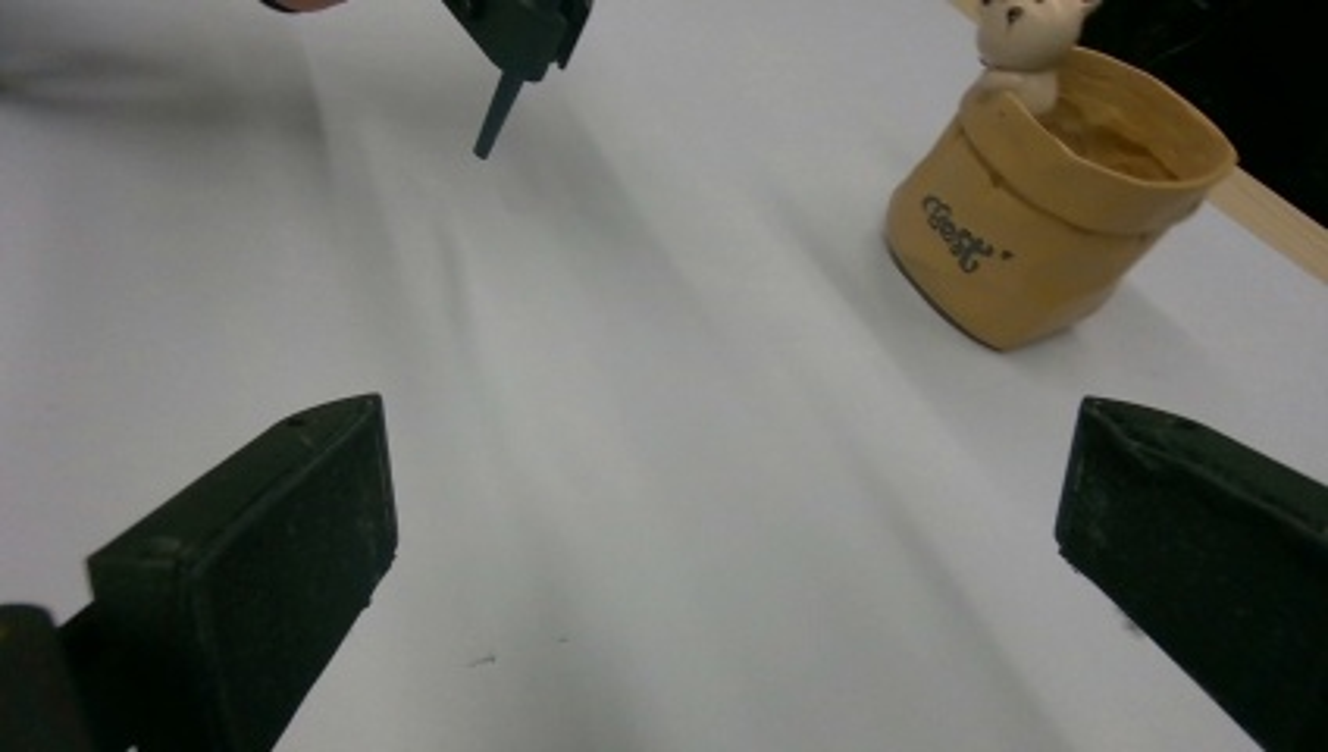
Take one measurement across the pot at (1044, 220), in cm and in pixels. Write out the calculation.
True span ≈ 7.4 cm
Edge pixels: (962, 104), (1126, 268)
Span in the image = √((1126 - 962)² + (268 - 104)²) = 232 px
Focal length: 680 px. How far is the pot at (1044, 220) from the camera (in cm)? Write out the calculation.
Depth = focal length × true span / span in the image = 680 × 7.4 / 232 = 21.7 cm
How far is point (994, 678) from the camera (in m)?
0.174
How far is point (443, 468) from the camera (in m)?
0.190
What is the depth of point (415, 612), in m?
0.166
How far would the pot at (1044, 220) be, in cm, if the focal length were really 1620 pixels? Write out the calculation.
Depth = focal length × true span / span in the image = 1620 × 7.4 / 232 = 51.7 cm
